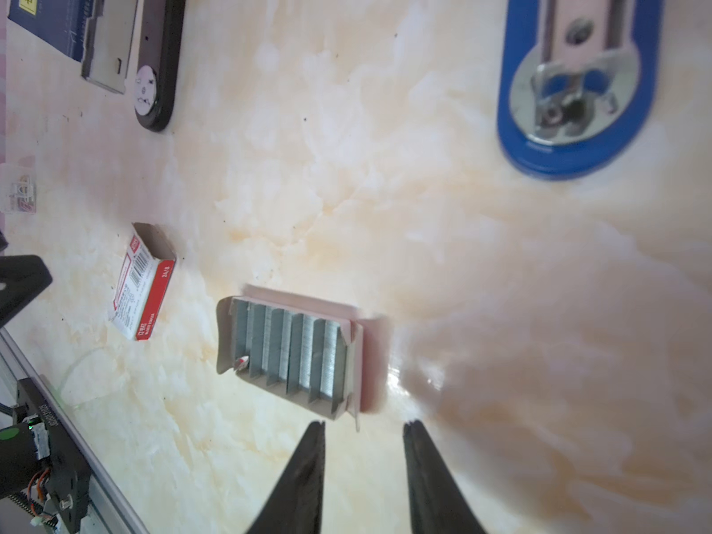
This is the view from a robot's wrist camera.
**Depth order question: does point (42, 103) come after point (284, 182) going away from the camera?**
yep

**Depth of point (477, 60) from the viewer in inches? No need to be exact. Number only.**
4

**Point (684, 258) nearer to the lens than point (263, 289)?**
yep

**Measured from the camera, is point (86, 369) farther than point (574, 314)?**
yep

